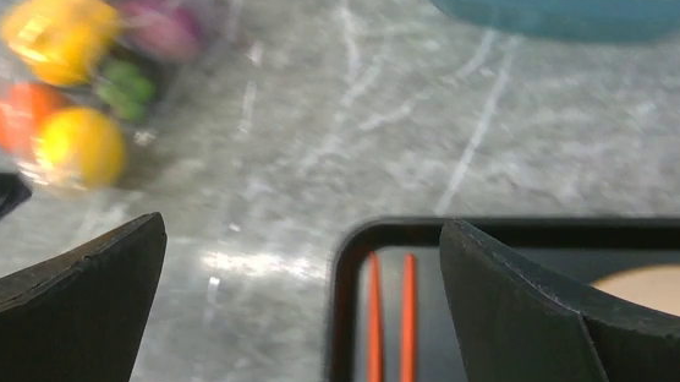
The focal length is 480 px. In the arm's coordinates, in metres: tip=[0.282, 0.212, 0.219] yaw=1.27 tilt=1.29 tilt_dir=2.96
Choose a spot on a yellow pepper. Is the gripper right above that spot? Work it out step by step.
Yellow pepper: pixel (62, 28)
Spot straight below the gripper: (417, 304)
Offset right in the image ~ -0.231 m
Offset up in the image ~ 0.197 m
Image right, in the arm's axes = (cos(yaw), sin(yaw)) = (cos(1.27), sin(1.27)) = (0.296, 0.955)
Image up, in the arm's axes = (-sin(yaw), cos(yaw)) = (-0.955, 0.296)
Move = offset right * image right + offset up * image up = -0.231 * (0.296, 0.955) + 0.197 * (-0.955, 0.296) = (-0.257, -0.162) m
Goal = tip + move = (0.282, 0.212) + (-0.257, -0.162) = (0.025, 0.050) m
Distance to move = sqrt((-0.257)**2 + (-0.162)**2) = 0.304 m
Lined up (within 0.02 m)? 0.304 >= 0.02, so no
